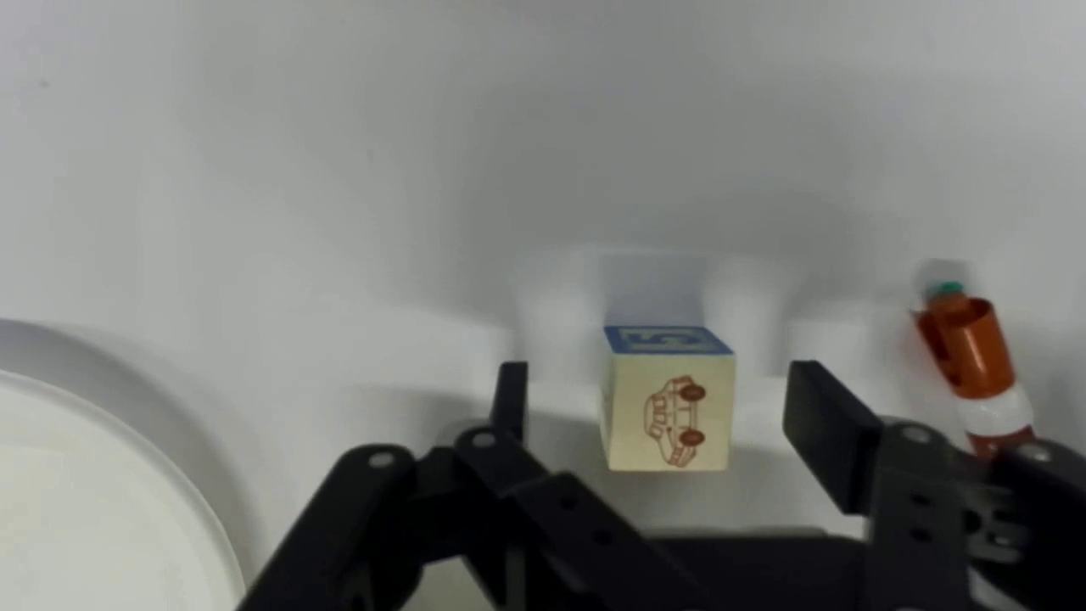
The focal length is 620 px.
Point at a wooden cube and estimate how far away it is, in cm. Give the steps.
Position in the image: (668, 378)
Edge pixels: (666, 470), (669, 326)
Span in the image = √((669 - 666)² + (470 - 326)²) = 144 px
True span ≈ 3.7 cm
Depth = focal length · true span / span in the image = 620 · 3.7 / 144 = 15.9 cm
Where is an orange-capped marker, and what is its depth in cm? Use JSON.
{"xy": [960, 323], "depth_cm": 16.3}
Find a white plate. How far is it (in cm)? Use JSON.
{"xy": [114, 544], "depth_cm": 18.3}
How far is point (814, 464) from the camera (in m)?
0.148
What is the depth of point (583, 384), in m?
0.175
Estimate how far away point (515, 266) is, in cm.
16.7
